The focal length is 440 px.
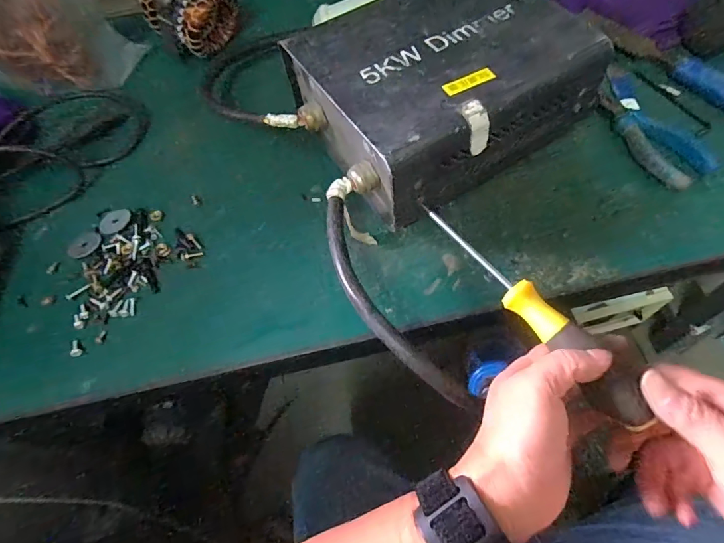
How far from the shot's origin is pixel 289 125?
1.313 ft

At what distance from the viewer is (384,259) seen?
379mm

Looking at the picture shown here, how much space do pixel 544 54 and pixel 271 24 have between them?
378 mm

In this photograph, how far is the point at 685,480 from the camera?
264mm

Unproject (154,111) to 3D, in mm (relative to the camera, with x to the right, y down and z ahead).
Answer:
(-224, -176, 486)

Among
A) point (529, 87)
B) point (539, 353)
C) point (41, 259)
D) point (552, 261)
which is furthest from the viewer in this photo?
point (41, 259)

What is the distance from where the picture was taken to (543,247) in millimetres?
370

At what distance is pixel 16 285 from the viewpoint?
1.310 ft

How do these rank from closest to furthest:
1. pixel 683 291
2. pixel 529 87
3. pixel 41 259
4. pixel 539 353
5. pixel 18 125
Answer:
pixel 539 353 < pixel 529 87 < pixel 41 259 < pixel 18 125 < pixel 683 291

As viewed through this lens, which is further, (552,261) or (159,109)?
(159,109)

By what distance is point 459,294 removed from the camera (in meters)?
0.36

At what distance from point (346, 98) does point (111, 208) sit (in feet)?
0.86

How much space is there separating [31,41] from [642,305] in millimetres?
1196

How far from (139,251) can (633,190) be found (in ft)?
1.47

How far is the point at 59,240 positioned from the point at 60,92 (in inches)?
8.47

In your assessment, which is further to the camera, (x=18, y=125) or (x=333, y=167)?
(x=18, y=125)

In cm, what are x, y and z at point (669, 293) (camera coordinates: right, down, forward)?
(71.1, 4.9, 97.4)

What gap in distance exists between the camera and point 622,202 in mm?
378

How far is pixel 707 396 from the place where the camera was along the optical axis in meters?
0.24

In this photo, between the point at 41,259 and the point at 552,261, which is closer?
the point at 552,261

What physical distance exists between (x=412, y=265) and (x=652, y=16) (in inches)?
16.66

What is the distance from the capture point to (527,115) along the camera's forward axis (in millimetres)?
337

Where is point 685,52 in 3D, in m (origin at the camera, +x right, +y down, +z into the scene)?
(0.359, -0.244, 0.456)
